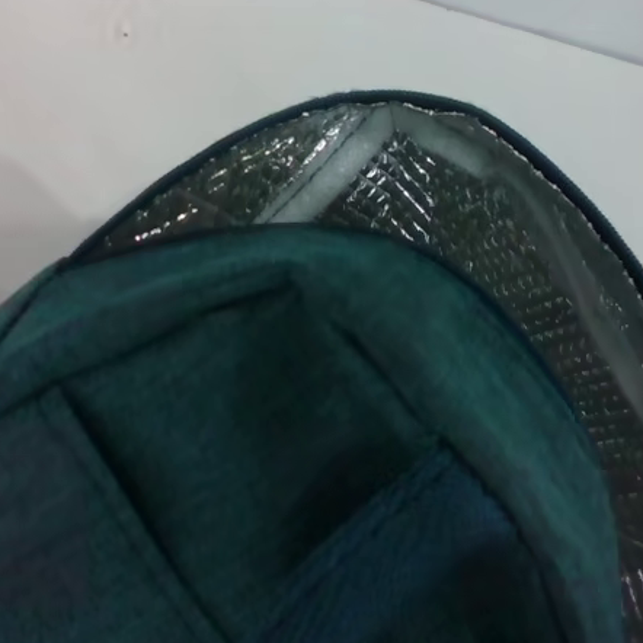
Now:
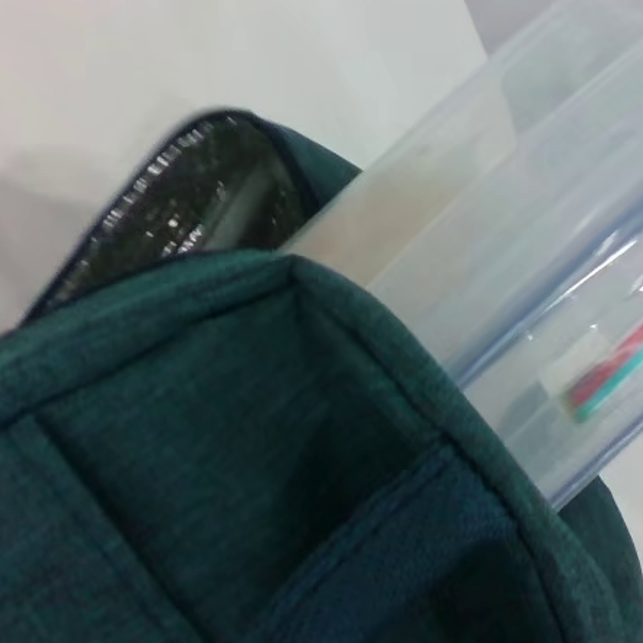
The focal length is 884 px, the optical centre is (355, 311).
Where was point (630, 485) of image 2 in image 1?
out of view
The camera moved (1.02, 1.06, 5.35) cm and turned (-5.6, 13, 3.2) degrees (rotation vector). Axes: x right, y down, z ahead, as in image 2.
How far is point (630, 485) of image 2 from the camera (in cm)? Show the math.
In image 1: out of view, so can't triangulate
Depth by eye ≈ 74.1 cm
